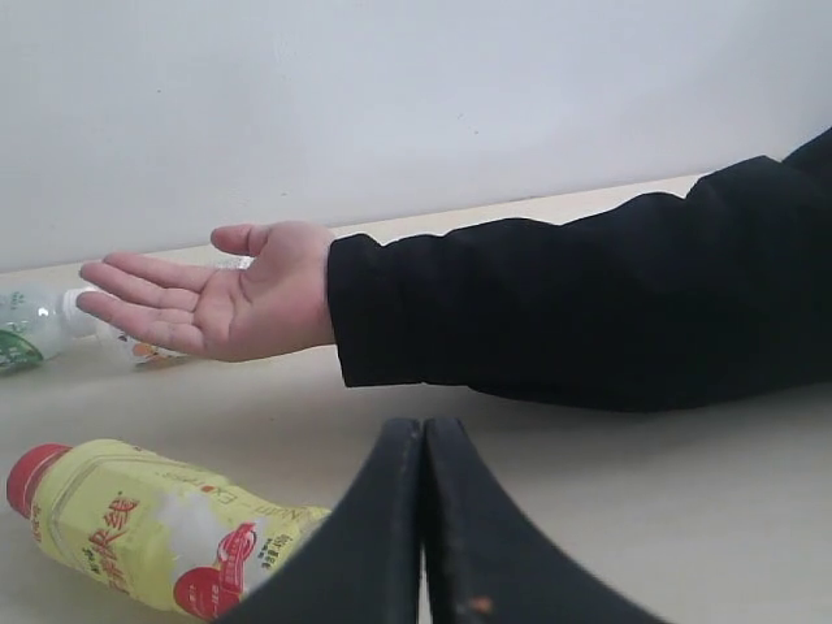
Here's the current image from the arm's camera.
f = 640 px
Input: Would the yellow red-cap juice bottle at x=143, y=525 mostly fit inside a crop of the image's left half?
Output: yes
Input: Reading the image from its top edge downward, does the black-sleeved forearm come before the yellow red-cap juice bottle at x=143, y=525?
Output: yes
Input: Reading the image line by line, starting at the top like a page of text, which of the yellow red-cap juice bottle at x=143, y=525 or the black-sleeved forearm comes later?
Output: the yellow red-cap juice bottle
Input: If you faced the camera, which of your ears, right or left, would be farther from the black-sleeved forearm?
Output: right
Input: Looking through the camera, which side of the black-sleeved forearm does the yellow red-cap juice bottle at x=143, y=525 sit on, right or left?
Output: left
